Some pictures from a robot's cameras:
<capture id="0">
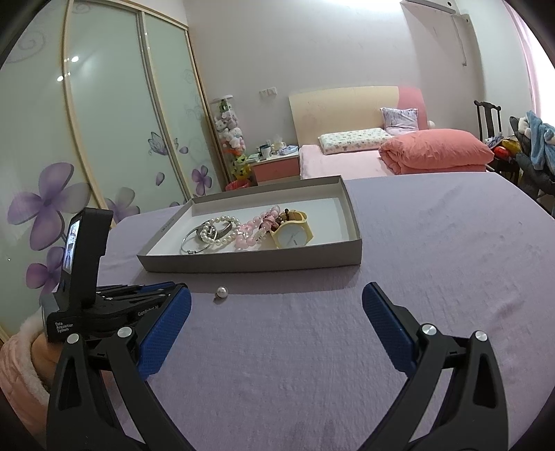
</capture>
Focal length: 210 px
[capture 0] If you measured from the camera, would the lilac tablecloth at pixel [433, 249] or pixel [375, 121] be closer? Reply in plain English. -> Looks like the lilac tablecloth at pixel [433, 249].
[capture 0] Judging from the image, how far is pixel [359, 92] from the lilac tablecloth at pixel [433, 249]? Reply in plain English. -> Close to 7.1 ft.
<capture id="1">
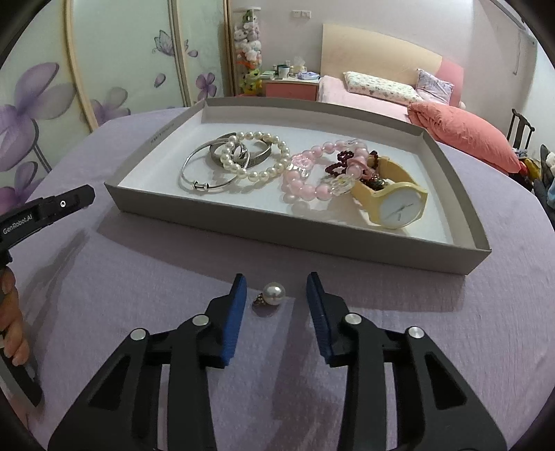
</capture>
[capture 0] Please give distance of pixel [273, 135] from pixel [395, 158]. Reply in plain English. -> 4.5 ft or so.
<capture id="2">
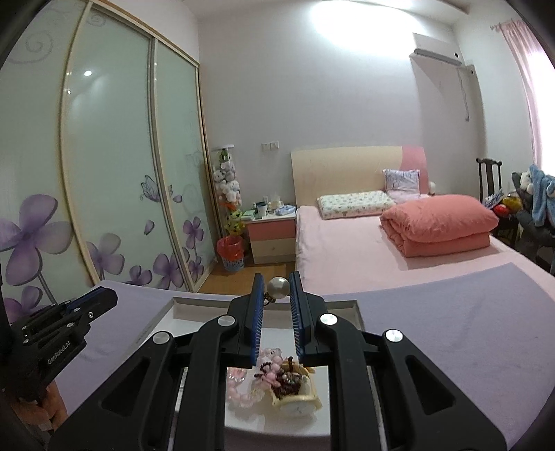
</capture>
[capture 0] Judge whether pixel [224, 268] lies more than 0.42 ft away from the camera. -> yes
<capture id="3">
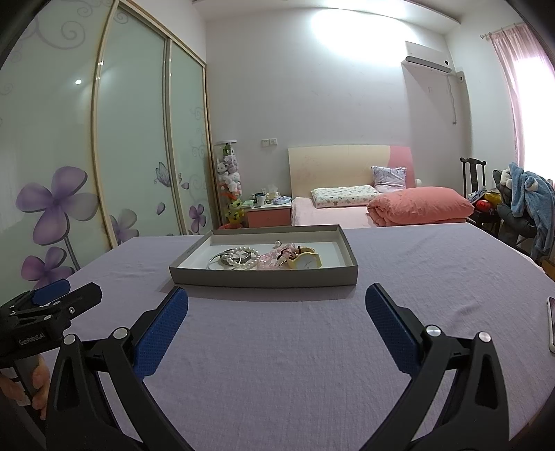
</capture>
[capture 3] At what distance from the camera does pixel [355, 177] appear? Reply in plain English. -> Roughly 7.3 ft.
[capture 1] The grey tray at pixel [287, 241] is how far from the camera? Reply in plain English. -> I'd estimate 0.5 ft.
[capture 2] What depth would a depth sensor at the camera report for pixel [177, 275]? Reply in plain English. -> 5.0 ft or so.
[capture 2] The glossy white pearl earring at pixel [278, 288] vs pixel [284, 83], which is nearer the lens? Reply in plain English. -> The glossy white pearl earring at pixel [278, 288] is in front.
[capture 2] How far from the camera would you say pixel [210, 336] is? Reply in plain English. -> Somewhere near 0.2 ft.
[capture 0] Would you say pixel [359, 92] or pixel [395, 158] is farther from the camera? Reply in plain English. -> Pixel [359, 92] is the more distant one.
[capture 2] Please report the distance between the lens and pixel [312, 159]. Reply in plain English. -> Maybe 6.6 ft.
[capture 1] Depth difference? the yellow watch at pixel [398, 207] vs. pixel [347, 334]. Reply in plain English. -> It's 0.2 ft farther away.
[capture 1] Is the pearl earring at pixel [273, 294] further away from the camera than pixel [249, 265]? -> no
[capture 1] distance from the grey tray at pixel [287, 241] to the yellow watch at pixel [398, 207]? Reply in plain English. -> Straight line: 0.3 ft.
